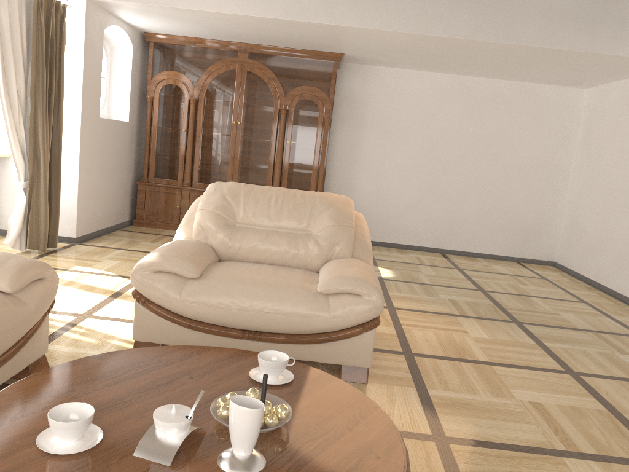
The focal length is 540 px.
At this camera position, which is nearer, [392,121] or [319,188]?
[319,188]

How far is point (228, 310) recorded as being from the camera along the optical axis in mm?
2738

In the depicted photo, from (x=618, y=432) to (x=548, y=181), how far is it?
16.5 feet

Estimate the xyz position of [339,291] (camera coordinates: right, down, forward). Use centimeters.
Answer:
(13, 28, 274)

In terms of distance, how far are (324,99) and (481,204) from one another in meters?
2.50

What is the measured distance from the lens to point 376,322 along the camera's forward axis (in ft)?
9.03

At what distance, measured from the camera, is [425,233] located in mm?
7227

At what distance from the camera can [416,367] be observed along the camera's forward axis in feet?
10.2

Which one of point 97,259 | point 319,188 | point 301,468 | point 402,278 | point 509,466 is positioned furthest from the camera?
point 319,188

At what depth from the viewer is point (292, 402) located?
1.66 metres

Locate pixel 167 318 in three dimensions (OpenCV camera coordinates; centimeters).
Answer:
(-75, 42, 278)

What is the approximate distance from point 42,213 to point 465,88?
5.11 meters

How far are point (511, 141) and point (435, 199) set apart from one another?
122 centimetres

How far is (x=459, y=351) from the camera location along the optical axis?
3464 millimetres

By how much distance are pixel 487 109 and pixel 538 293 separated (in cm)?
266

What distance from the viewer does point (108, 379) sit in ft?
5.50

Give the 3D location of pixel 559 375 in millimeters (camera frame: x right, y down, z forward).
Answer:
(1464, 830, 3250)

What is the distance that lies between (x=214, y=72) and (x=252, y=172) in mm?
1248

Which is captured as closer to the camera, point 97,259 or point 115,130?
point 97,259

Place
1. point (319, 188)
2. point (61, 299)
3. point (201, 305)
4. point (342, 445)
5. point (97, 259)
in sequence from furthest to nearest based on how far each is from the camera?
point (319, 188) > point (97, 259) > point (61, 299) > point (201, 305) > point (342, 445)

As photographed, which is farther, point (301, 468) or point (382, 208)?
point (382, 208)

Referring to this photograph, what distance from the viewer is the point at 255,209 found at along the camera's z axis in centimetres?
332

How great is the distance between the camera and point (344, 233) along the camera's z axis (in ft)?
10.7
